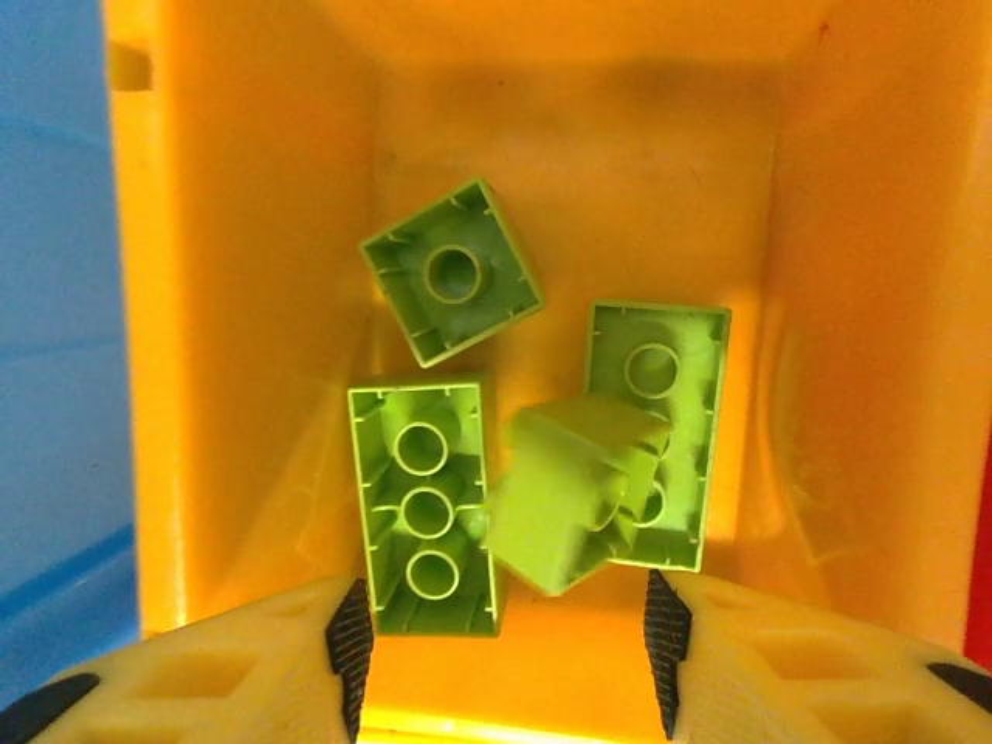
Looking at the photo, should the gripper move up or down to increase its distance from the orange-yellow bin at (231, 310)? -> down
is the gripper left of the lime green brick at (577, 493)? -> yes
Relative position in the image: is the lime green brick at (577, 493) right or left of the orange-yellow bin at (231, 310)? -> right
